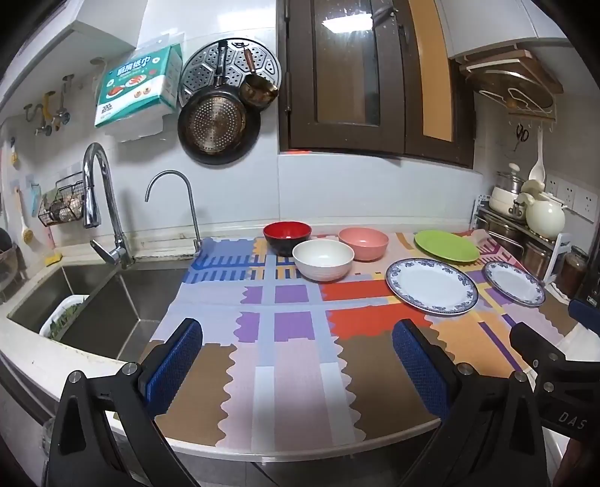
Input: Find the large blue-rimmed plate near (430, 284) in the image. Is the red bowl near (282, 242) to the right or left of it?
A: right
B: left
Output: B
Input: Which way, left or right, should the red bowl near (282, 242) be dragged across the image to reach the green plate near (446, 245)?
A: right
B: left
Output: A
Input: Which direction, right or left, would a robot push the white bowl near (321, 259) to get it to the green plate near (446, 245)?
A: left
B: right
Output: B
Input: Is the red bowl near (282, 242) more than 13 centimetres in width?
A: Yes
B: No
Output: B
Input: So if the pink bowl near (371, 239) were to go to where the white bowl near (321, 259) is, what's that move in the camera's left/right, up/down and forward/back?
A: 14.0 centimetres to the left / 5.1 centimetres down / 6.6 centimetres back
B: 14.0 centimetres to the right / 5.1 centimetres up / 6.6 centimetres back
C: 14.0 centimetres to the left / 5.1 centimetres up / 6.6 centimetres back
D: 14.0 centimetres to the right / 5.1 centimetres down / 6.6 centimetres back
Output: A
